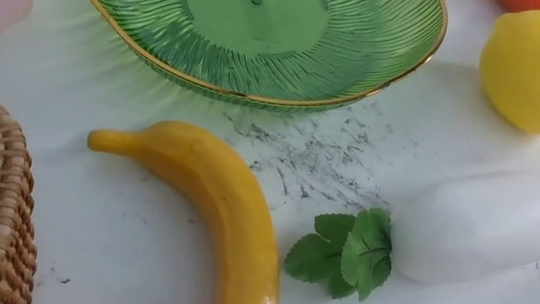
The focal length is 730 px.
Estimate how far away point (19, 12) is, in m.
0.466
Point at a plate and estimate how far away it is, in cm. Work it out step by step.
Location: (281, 11)
Opposite edges: (103, 14), (446, 14)
Apparent size = 446 - 103 = 343 px
Actual size: about 23.2 cm
Distance = focal length * actual size / apparent size = 730 * 23.2 / 343 = 49.4 cm
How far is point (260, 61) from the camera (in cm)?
50.0
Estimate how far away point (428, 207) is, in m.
0.399
